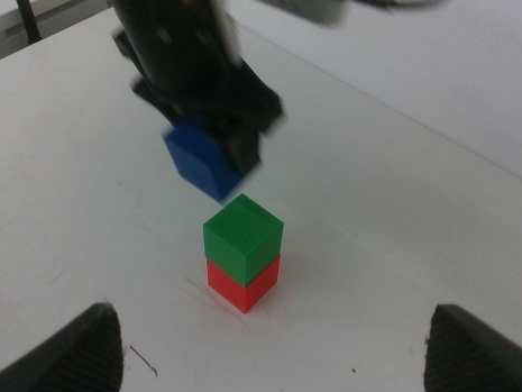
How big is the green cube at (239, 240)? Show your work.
Actual size ≈ 6.6 cm
Edges: (219, 266), (264, 210)
Apparent size = √((264 - 219)² + (266 - 210)²) = 72 px
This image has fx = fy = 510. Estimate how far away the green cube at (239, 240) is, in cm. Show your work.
Distance from the camera = focal length · actual size / apparent size = 510 · 6.6 / 72 = 46.8 cm
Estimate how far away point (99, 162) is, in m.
0.605
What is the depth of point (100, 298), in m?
0.498
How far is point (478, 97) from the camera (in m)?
0.617
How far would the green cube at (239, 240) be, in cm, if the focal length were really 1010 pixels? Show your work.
Distance from the camera = focal length · actual size / apparent size = 1010 · 6.6 / 72 = 92.6 cm
